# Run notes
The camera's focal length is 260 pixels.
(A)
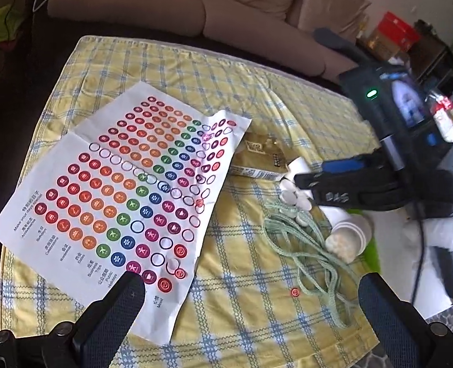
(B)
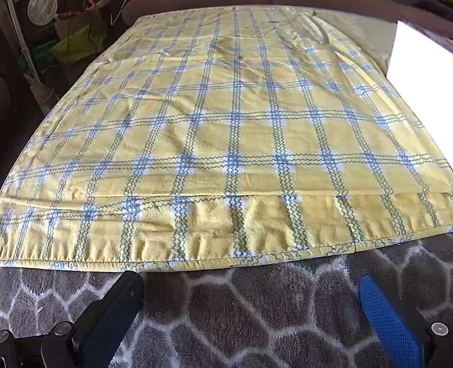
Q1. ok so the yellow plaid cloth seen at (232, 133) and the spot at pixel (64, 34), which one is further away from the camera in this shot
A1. the spot at pixel (64, 34)

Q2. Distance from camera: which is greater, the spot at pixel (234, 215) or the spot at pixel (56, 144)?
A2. the spot at pixel (56, 144)

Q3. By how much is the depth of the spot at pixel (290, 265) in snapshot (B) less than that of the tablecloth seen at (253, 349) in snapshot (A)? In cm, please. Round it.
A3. 5 cm

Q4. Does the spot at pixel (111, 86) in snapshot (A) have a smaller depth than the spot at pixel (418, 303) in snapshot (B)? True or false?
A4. false

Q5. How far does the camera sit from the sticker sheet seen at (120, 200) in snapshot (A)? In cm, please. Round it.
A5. 20 cm

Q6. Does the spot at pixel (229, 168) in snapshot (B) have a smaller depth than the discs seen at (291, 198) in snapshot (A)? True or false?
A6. true

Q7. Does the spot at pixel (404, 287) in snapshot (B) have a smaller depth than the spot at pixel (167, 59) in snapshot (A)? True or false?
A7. true

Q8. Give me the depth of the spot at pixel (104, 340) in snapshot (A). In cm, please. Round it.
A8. 7 cm

